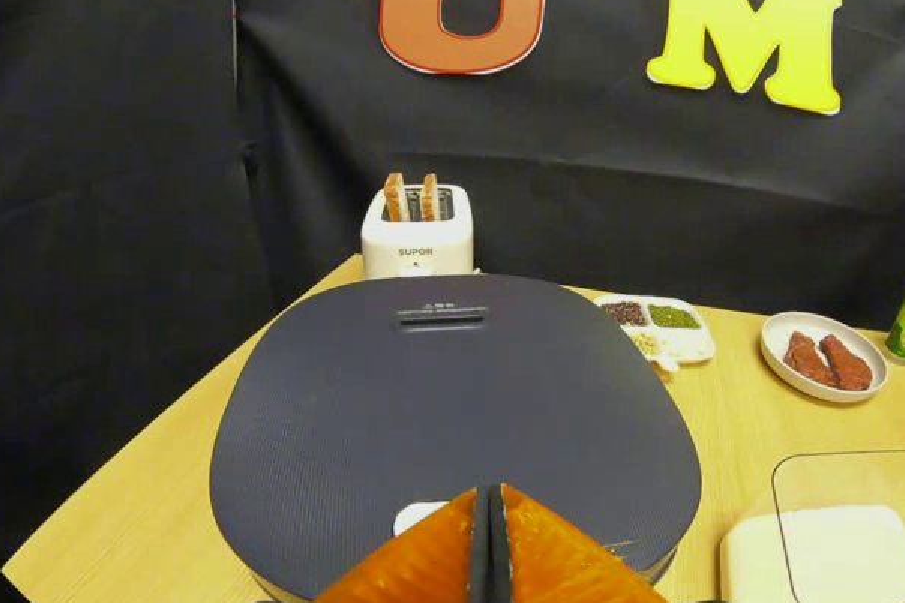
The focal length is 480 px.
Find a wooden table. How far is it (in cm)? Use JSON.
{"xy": [149, 539], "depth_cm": 24.7}
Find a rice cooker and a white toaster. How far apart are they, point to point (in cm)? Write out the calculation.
Rice cooker: at (449, 404), depth ≈ 19.0 cm
White toaster: at (417, 231), depth ≈ 51.6 cm
Difference across the image ≈ 14.6 cm
Depth difference = 51.6 - 19.0 = 32.6 cm
Distance = √(difference across the image² + depth difference²) = √(14.6² + 32.6²) = 35.7 cm
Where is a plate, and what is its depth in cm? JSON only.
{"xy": [824, 356], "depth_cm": 54.0}
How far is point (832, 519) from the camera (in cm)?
28.8
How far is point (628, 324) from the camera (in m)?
0.601
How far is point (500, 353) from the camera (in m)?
0.224
